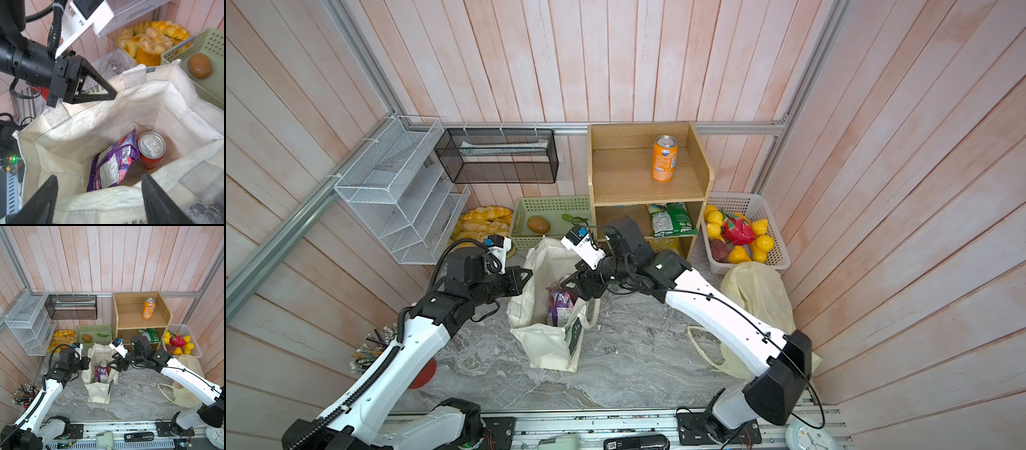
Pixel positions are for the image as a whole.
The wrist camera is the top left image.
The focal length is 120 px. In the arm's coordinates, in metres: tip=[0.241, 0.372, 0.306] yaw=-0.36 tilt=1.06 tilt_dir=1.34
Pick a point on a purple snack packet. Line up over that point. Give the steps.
Purple snack packet: pixel (112, 163)
Going straight down, the gripper lands at: (114, 187)
Offset right in the image ~ -0.011 m
Offset up in the image ~ 0.049 m
Image right, in the arm's axes = (cos(yaw), sin(yaw)) = (cos(-0.36), sin(-0.36)) = (0.936, -0.352)
Image up, in the arm's axes = (-sin(yaw), cos(yaw)) = (0.352, 0.936)
Move = offset right * image right + offset up * image up = -0.011 * (0.936, -0.352) + 0.049 * (0.352, 0.936) = (0.007, 0.050) m
Target = tip + move = (0.241, 0.372) + (0.007, 0.050) = (0.248, 0.422) m
Length of the move = sqrt(0.007**2 + 0.050**2) = 0.050 m
Lined up before the move (within 0.02 m)? 0.050 >= 0.02, so no
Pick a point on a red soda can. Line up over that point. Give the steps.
Red soda can: pixel (151, 147)
Going straight down, the gripper lands at: (114, 187)
Offset right in the image ~ 0.075 m
Offset up in the image ~ 0.071 m
Image right, in the arm's axes = (cos(yaw), sin(yaw)) = (cos(-0.36), sin(-0.36)) = (0.936, -0.352)
Image up, in the arm's axes = (-sin(yaw), cos(yaw)) = (0.352, 0.936)
Move = offset right * image right + offset up * image up = 0.075 * (0.936, -0.352) + 0.071 * (0.352, 0.936) = (0.095, 0.040) m
Target = tip + move = (0.241, 0.372) + (0.095, 0.040) = (0.336, 0.412) m
Length of the move = sqrt(0.095**2 + 0.040**2) = 0.103 m
Lined up before the move (within 0.02 m)? 0.103 >= 0.02, so no
